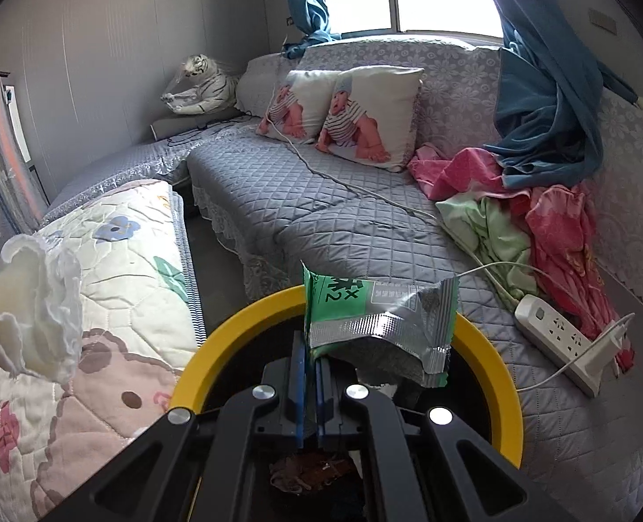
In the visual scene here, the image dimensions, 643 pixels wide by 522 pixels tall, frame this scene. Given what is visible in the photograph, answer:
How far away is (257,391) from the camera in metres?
0.076

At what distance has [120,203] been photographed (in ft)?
1.277

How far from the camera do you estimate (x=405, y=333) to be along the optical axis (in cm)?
10.0

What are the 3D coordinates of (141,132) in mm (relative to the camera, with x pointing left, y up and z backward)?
(1474, 1081, -1690)

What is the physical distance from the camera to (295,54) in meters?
1.256

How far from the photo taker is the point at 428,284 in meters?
0.391

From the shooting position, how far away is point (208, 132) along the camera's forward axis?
1.430 meters

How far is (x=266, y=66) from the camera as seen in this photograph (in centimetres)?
151.8

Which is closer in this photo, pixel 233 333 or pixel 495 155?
pixel 233 333

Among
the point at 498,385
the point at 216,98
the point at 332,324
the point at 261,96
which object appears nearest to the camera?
the point at 332,324

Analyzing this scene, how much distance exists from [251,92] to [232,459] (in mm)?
2101

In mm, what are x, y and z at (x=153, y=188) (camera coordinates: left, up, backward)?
(350, 155, -476)

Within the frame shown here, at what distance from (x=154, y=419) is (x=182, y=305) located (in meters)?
0.157

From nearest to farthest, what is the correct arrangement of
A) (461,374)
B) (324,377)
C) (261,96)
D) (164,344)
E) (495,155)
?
(324,377) → (461,374) → (164,344) → (495,155) → (261,96)

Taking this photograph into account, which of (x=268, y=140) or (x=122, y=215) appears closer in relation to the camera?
(x=122, y=215)

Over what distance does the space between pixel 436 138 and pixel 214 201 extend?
2.519 ft

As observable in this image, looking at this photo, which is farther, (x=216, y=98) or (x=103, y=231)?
(x=216, y=98)

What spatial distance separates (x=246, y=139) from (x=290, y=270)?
0.881m

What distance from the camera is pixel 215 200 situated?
0.828 metres

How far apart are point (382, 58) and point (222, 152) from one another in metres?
0.773

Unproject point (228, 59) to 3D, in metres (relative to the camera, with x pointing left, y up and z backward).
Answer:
(0.781, 1.769, -1.770)

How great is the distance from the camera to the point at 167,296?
282mm

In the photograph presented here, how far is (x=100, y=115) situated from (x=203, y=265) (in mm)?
1719
